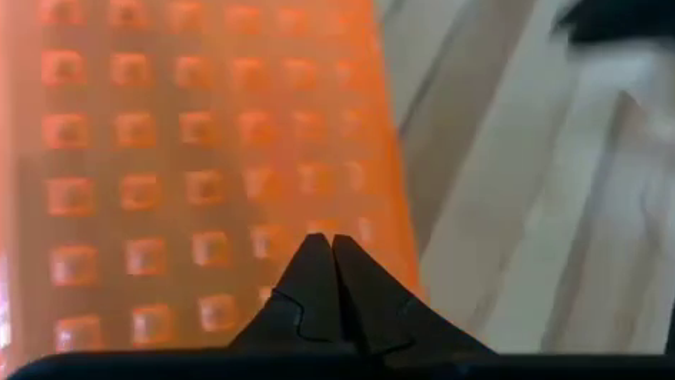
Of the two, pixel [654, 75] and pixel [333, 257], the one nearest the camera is pixel [333, 257].
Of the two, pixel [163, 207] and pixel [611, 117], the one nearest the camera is pixel [163, 207].
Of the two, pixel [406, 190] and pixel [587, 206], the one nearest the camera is pixel [406, 190].
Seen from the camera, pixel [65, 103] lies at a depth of 0.126 m.
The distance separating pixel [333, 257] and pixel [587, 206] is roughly 0.265 m.
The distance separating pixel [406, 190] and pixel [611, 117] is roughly 0.190 m.
